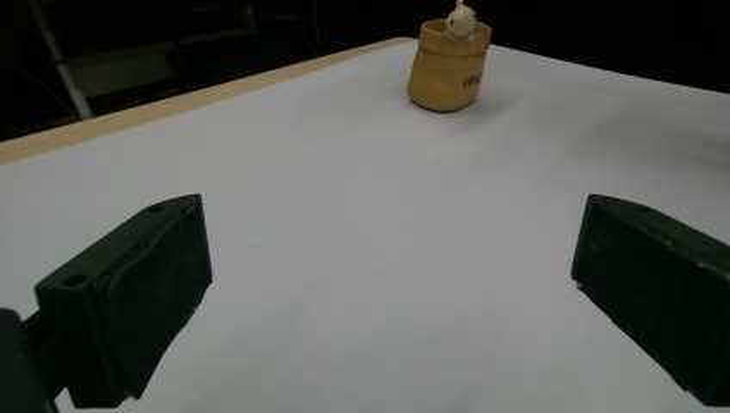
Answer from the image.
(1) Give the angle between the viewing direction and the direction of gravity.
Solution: 52 degrees
